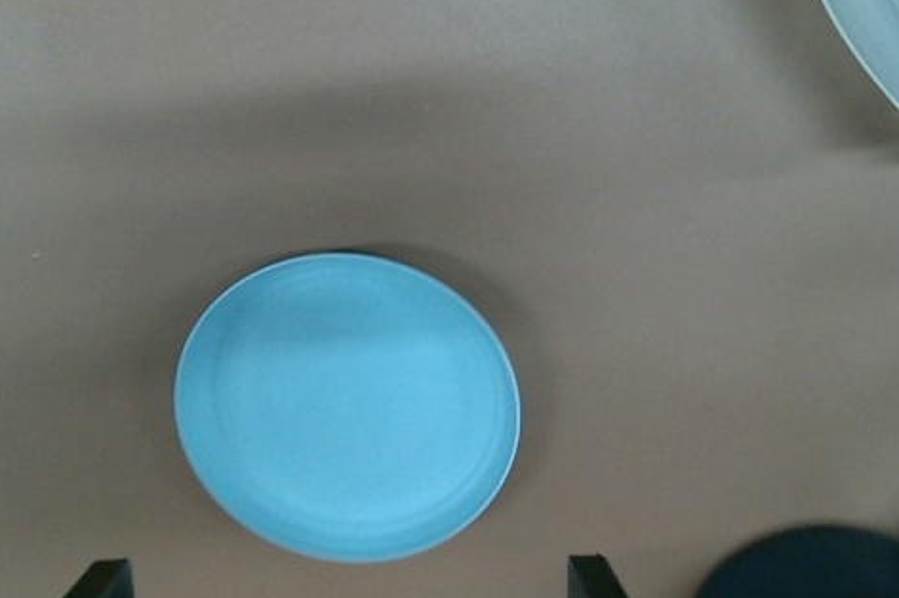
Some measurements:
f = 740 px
Compared to 0.43 metres, is the light blue plate wider? Reply YES or NO.
=> NO.
what is distance of the light blue plate to the camera
=> Roughly 0.443 metres.
